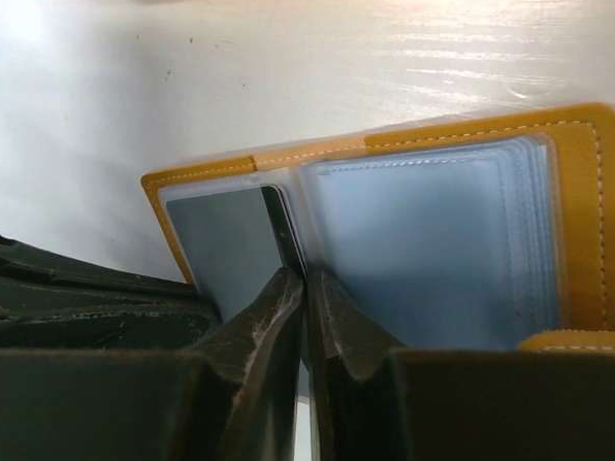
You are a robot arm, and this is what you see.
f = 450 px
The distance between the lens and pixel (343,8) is 4.6 inches.
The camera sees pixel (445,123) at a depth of 4.5 inches.
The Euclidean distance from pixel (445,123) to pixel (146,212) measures 5.6 inches.
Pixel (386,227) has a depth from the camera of 5.1 inches.
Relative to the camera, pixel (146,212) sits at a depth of 8.0 inches.
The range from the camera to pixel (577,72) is 3.7 inches.
